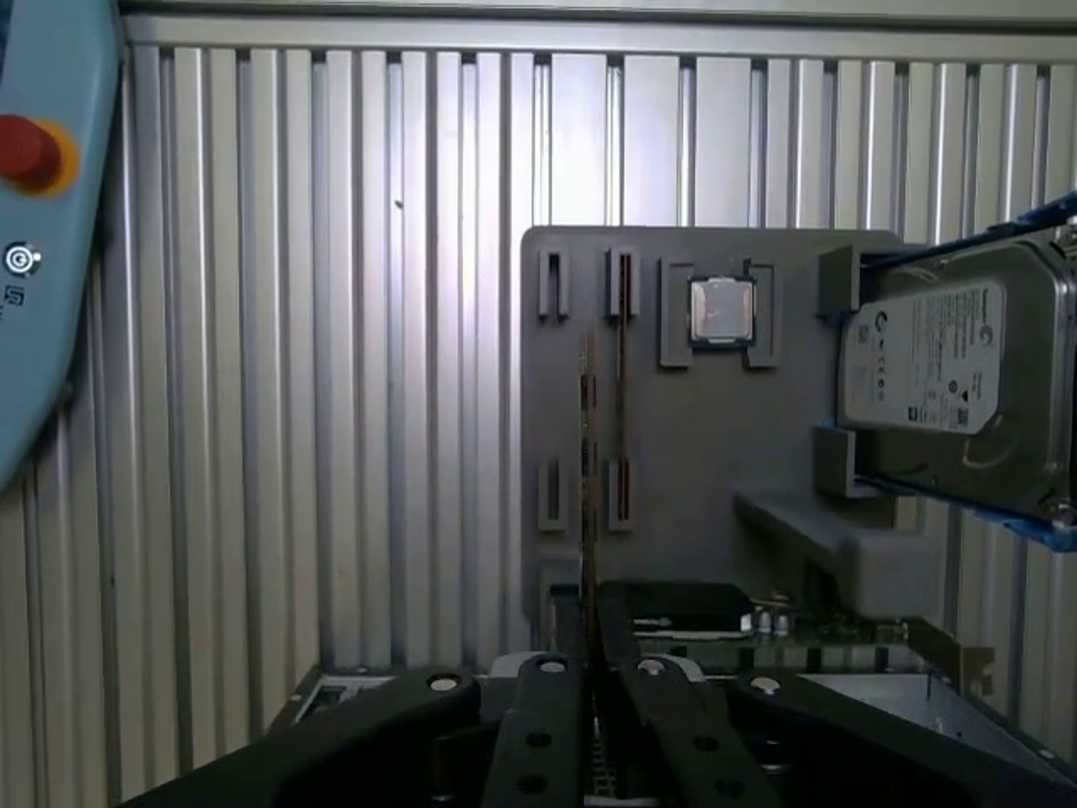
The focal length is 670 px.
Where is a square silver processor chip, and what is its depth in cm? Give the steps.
Position in the image: (724, 302)
Endpoints: (722, 278), (722, 344)
Size in pixels = 344 - 278 = 66 px
Physical size: about 3.4 cm
Distance from the camera = focal length * physical size / size in pixels = 670 * 3.4 / 66 = 34.5 cm
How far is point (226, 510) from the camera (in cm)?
36.0
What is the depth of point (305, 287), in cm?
35.4
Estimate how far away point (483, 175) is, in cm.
35.4
